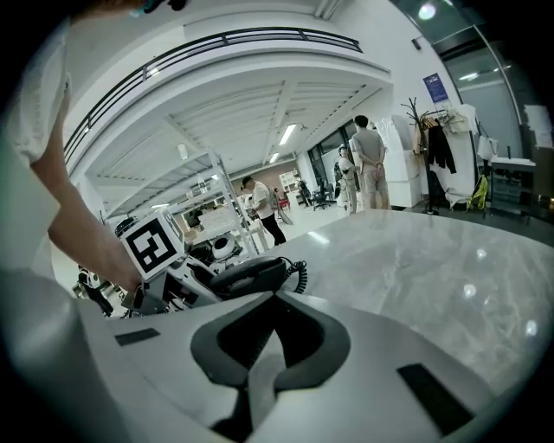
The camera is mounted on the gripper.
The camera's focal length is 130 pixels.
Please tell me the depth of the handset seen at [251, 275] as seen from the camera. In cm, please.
Depth: 21 centimetres.
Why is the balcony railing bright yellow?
It isn't yellow; the railing is black.
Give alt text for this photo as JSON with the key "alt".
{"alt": "Fisheye view from a gripper over a shiny grey tabletop with a black corded handset, and people standing in a bright indoor workspace behind"}
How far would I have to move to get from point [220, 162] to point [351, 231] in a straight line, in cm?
Roughly 182 centimetres.
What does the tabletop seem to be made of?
It seems to be made of polished marble or a similar stone-like material.
